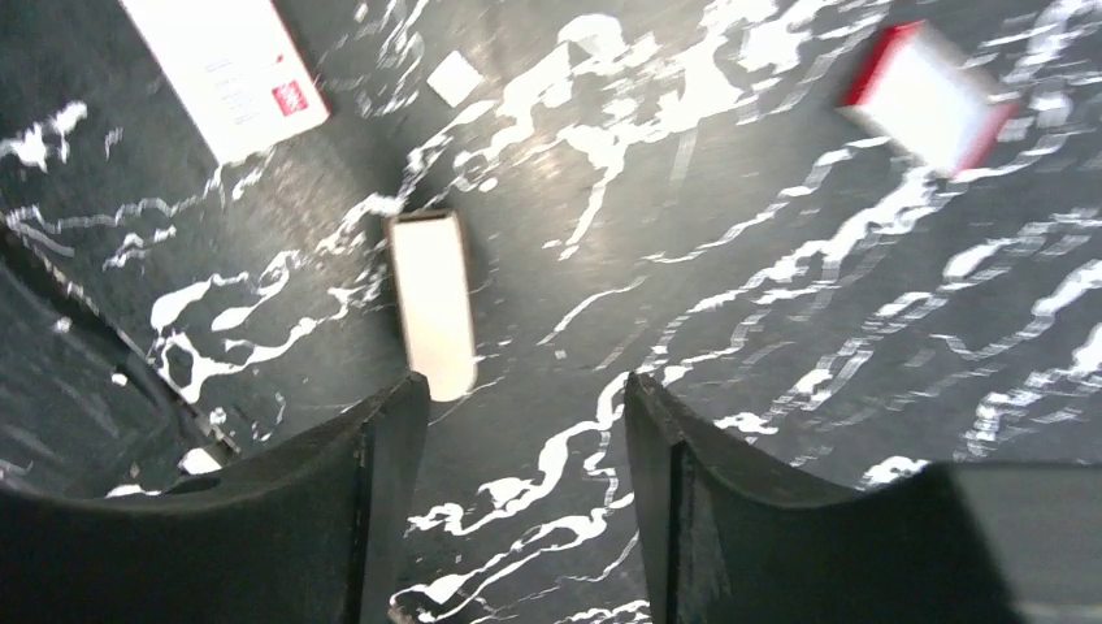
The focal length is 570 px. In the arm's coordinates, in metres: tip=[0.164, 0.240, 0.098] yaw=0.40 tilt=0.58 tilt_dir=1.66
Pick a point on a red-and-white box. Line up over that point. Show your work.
Red-and-white box: pixel (928, 103)
Going straight down, the gripper lands at: (486, 291)
Offset right in the image ≈ 0.196 m
Offset up in the image ≈ 0.075 m
Image right, in the arm's axes = (cos(yaw), sin(yaw)) = (cos(0.40), sin(0.40)) = (0.921, 0.389)
Image up, in the arm's axes = (-sin(yaw), cos(yaw)) = (-0.389, 0.921)
Move = offset right × image right + offset up × image up = 0.196 × (0.921, 0.389) + 0.075 × (-0.389, 0.921) = (0.151, 0.145) m
Target = tip + move = (0.164, 0.240) + (0.151, 0.145) = (0.315, 0.385) m
Distance to move = √(0.151² + 0.145²) = 0.209 m
Lined up before moving (within 0.02 m)? 0.209 ≥ 0.02, so no
